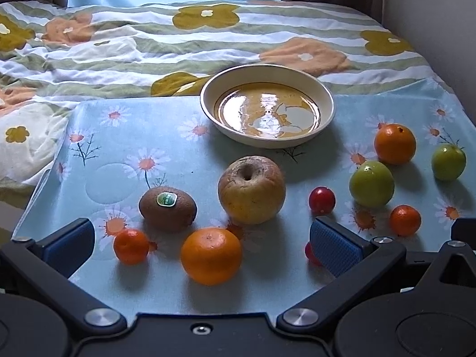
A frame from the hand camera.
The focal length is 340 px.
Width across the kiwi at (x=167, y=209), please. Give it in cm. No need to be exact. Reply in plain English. Measured across, the kiwi at (x=167, y=209) comes to 6 cm.
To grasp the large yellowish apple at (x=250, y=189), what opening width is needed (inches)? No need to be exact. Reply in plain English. Width-wise, the large yellowish apple at (x=250, y=189) comes in at 3 in.
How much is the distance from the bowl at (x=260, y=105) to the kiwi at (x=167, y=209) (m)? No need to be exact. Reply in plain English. The bowl at (x=260, y=105) and the kiwi at (x=167, y=209) are 0.25 m apart.
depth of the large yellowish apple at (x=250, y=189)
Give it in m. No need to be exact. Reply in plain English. Along the camera's viewing axis, the large yellowish apple at (x=250, y=189) is 0.33 m out.
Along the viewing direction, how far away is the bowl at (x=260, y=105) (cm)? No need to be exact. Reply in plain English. From the lens, the bowl at (x=260, y=105) is about 52 cm away.
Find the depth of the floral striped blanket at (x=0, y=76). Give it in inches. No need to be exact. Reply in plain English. The estimated depth of the floral striped blanket at (x=0, y=76) from the camera is 41 in.
